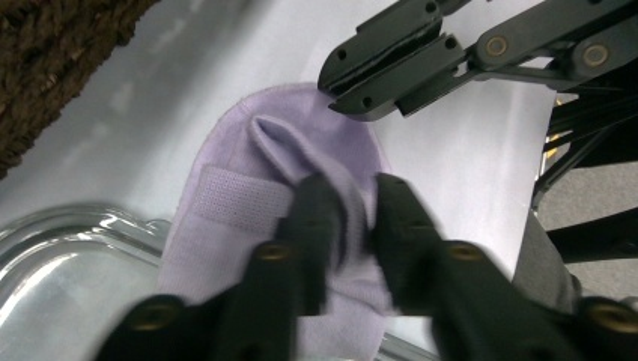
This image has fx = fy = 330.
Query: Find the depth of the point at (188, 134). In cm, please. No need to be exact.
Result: Somewhere near 13 cm.
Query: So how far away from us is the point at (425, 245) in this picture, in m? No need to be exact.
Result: Around 0.07 m.
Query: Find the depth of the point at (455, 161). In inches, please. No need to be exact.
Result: The depth is 7 in.
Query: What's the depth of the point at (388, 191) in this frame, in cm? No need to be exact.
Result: 9 cm, roughly.
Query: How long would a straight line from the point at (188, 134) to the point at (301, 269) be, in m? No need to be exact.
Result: Somewhere around 0.09 m.
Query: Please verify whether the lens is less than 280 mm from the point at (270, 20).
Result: Yes.
